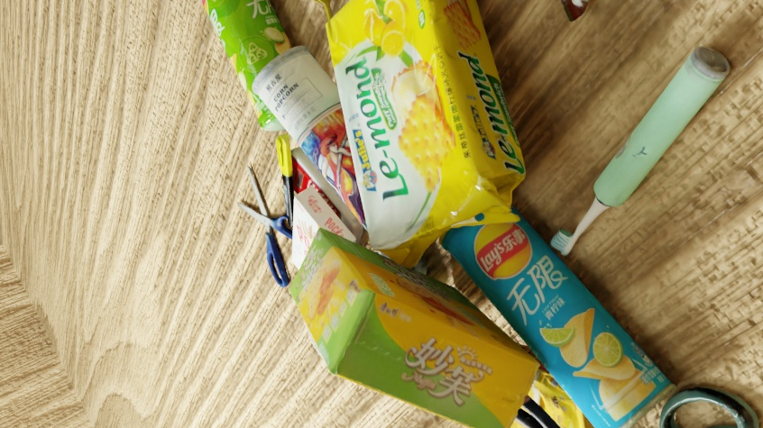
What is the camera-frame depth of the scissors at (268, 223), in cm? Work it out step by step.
Edges: (248, 167), (285, 286)
Actual size across the line of sight ≈ 16.5 cm
Size in pixels = √((285 − 248)² + (286 − 167)²) = 125 px
Focal length ≈ 830 px
Distance = focal length × actual size / size in pixels = 830 × 16.5 / 125 = 109.6 cm
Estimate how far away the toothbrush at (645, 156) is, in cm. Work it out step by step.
Edges: (719, 51), (565, 255)
Actual size across the line of sight ≈ 18.4 cm
Size in pixels = √((719 − 565)² + (255 − 51)²) = 256 px
Distance = focal length × actual size / size in pixels = 830 × 18.4 / 256 = 59.7 cm
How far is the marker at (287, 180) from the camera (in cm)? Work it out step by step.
Edges: (277, 136), (291, 225)
Actual size across the line of sight ≈ 10.7 cm
Size in pixels = √((291 − 277)² + (225 − 136)²) = 90 px
Distance = focal length × actual size / size in pixels = 830 × 10.7 / 90 = 98.7 cm
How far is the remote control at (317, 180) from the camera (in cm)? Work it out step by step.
Edges: (291, 151), (366, 241)
Actual size across the line of sight ≈ 13.6 cm
Size in pixels = √((366 − 291)² + (241 − 151)²) = 117 px
Distance = focal length × actual size / size in pixels = 830 × 13.6 / 117 = 96.5 cm
